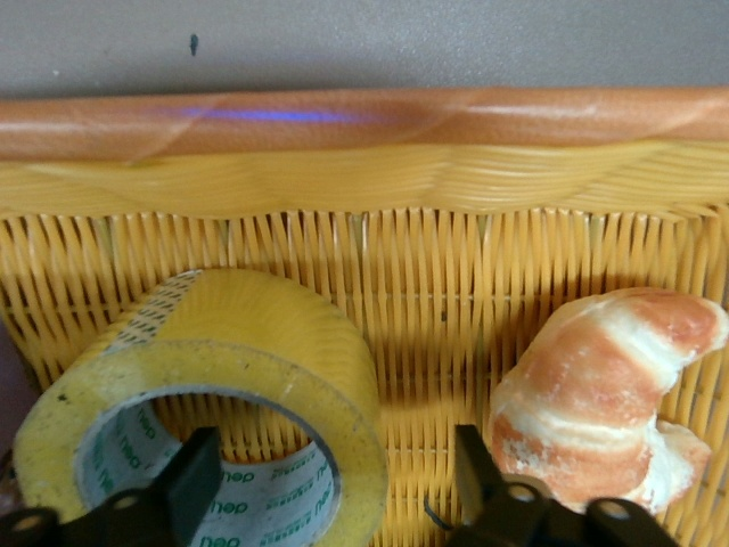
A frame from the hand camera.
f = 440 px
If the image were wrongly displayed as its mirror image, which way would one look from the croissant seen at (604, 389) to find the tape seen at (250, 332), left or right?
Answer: right
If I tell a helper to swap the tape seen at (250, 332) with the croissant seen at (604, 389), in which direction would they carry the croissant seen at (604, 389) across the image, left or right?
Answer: left
